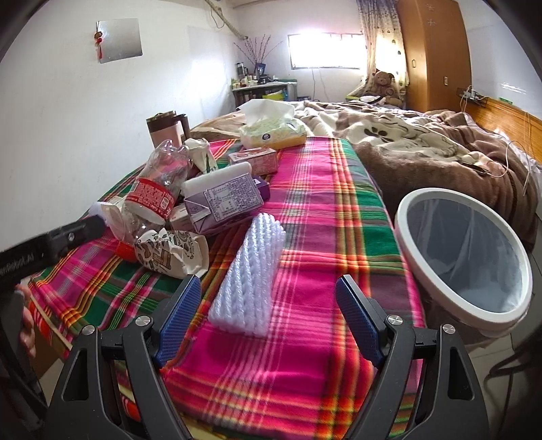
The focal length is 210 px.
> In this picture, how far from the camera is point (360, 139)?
About 64.2 centimetres
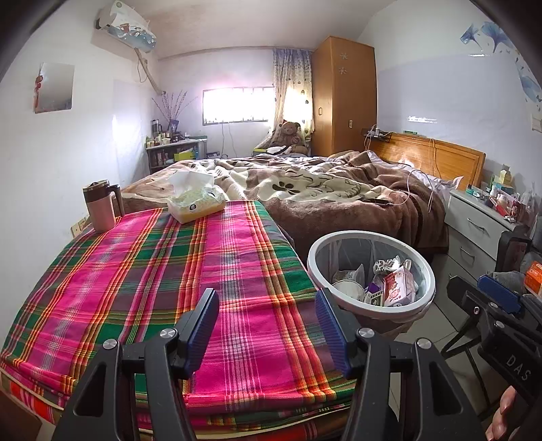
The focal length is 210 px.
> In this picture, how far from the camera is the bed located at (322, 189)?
About 95.7 centimetres
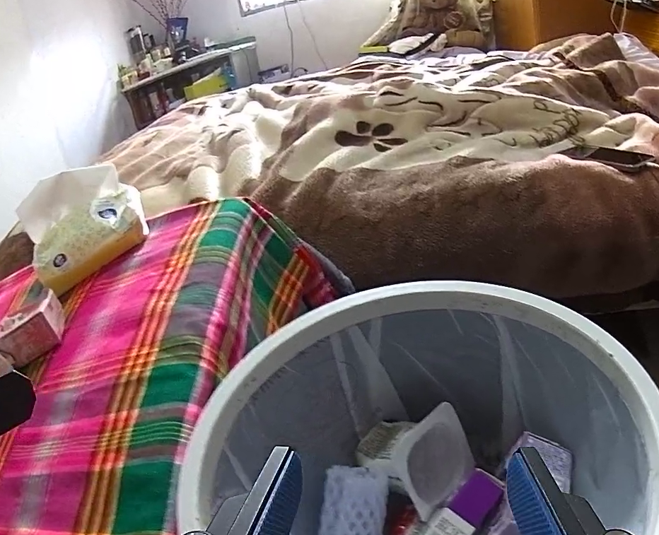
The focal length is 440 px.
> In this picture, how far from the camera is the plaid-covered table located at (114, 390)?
About 26.2 centimetres
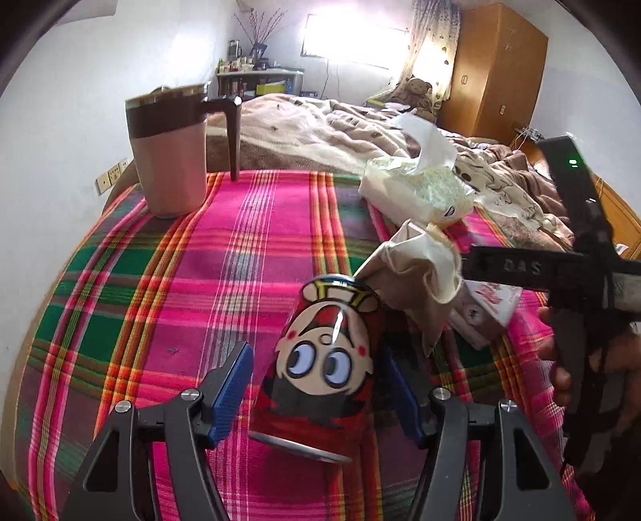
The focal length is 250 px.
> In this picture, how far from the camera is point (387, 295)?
About 11.7 centimetres
